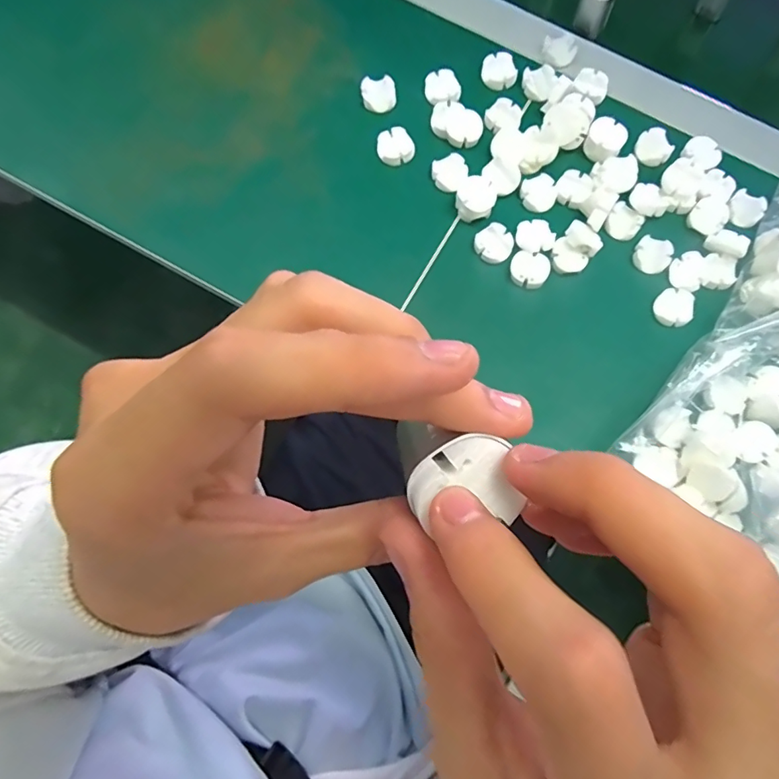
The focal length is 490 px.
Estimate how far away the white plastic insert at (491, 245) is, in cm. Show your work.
Edge pixels: (480, 258), (510, 232)
True span ≈ 2.9 cm
Apparent span = √((510 − 480)² + (258 − 232)²) = 40 px
Depth = focal length × true span ÷ apparent span = 490 × 2.9 ÷ 40 = 35.5 cm
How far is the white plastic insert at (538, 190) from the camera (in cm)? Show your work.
Edge pixels: (540, 173), (540, 213)
True span ≈ 3.0 cm
Apparent span = 213 − 173 = 40 px
Depth = focal length × true span ÷ apparent span = 490 × 3.0 ÷ 40 = 36.8 cm
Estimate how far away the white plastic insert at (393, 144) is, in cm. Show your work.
Edge pixels: (396, 126), (395, 166)
True span ≈ 3.1 cm
Apparent span = √((396 − 395)² + (166 − 126)²) = 40 px
Depth = focal length × true span ÷ apparent span = 490 × 3.1 ÷ 40 = 38.0 cm
